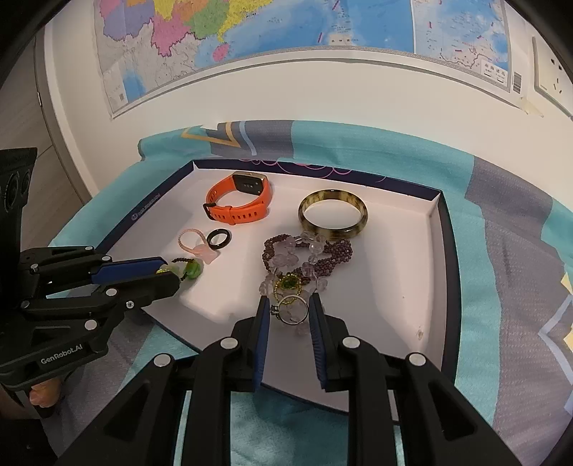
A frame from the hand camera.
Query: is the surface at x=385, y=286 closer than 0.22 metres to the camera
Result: yes
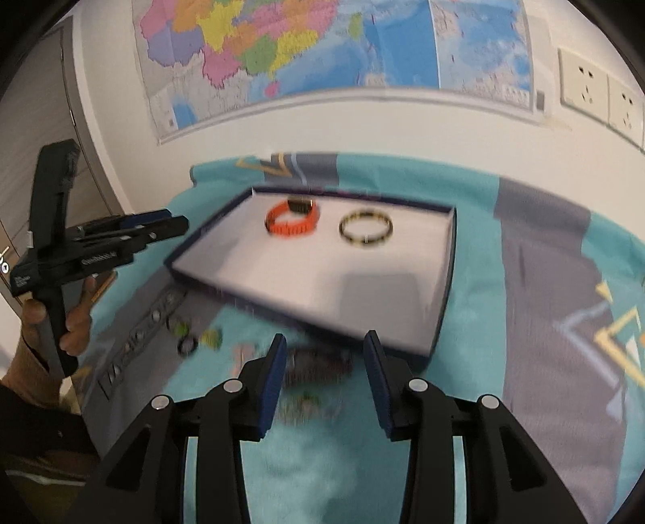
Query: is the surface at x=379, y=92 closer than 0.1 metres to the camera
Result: no
